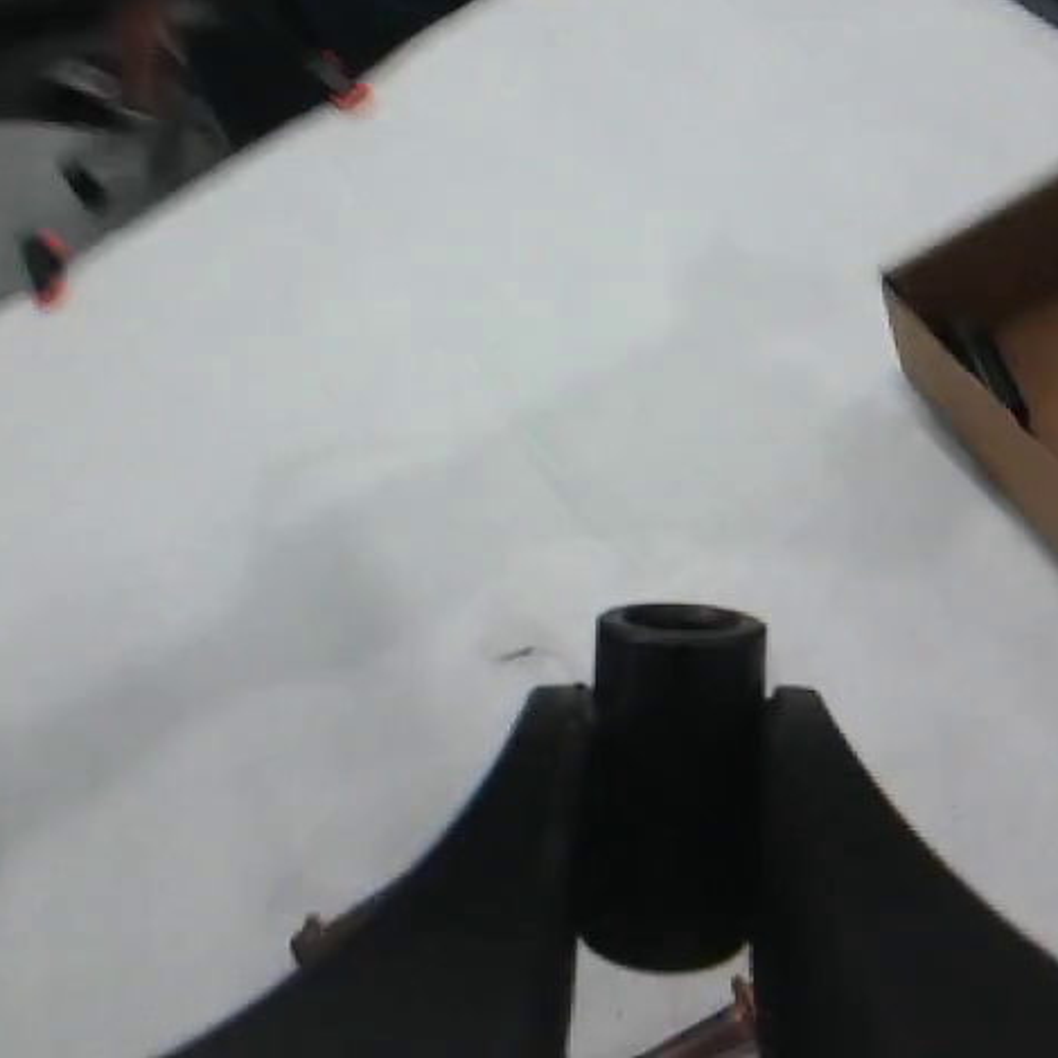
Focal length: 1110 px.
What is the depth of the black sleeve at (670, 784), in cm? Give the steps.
Physical span: about 3.7 cm
Endpoints: (663, 973), (677, 606)
Span in pixels = sqrt((677 - 663)^2 + (973 - 606)^2) = 367 px
Distance = focal length * physical span / span in pixels = 1110 * 3.7 / 367 = 11.2 cm
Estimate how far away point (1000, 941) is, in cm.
7.6
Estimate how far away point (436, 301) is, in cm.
48.9
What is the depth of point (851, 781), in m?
0.099
